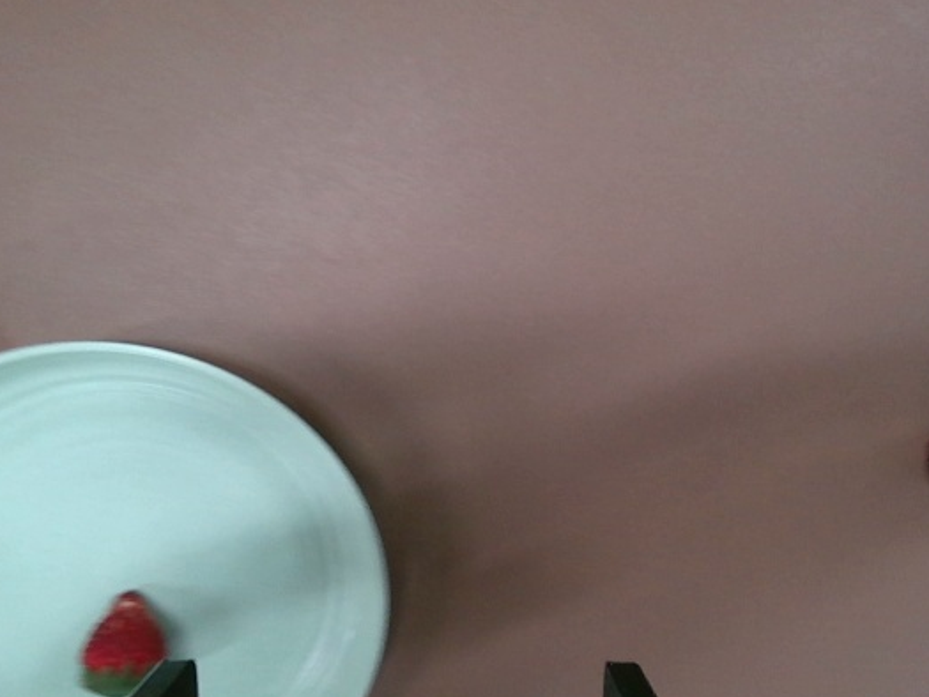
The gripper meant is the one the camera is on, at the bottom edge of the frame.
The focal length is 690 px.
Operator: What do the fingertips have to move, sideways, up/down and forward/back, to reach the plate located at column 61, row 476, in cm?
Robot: left by 13.5, up by 3.2, forward by 9.5
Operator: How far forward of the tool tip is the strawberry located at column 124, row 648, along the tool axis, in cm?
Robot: 8.2
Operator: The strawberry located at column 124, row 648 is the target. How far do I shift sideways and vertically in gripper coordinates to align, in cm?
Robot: left by 10.7, down by 2.9
